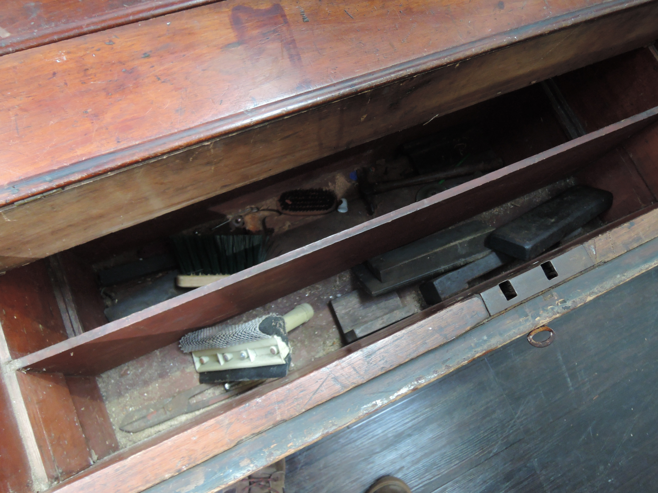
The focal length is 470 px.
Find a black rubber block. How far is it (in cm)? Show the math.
Location: (549, 222)
Opposite edges: (495, 250), (609, 192)
Span in pixels = √((609 - 495)² + (250 - 192)²) = 128 px
Real span ≈ 19.1 cm
Distance from the camera = focal length × real span / span in pixels = 470 × 19.1 / 128 = 70.1 cm
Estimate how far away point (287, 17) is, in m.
0.477
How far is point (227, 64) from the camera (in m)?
0.457
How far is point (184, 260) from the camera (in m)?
0.706
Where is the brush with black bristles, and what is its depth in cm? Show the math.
Location: (215, 256)
Opposite edges: (178, 263), (266, 247)
Span in pixels = √((266 - 178)² + (263 - 247)²) = 89 px
Real span ≈ 13.5 cm
Distance from the camera = focal length × real span / span in pixels = 470 × 13.5 / 89 = 71.3 cm
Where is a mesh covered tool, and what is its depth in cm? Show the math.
Location: (245, 348)
Opposite edges: (193, 361), (312, 315)
Span in pixels = √((312 - 193)² + (361 - 315)²) = 128 px
Real span ≈ 16.1 cm
Distance from the camera = focal length × real span / span in pixels = 470 × 16.1 / 128 = 59.1 cm
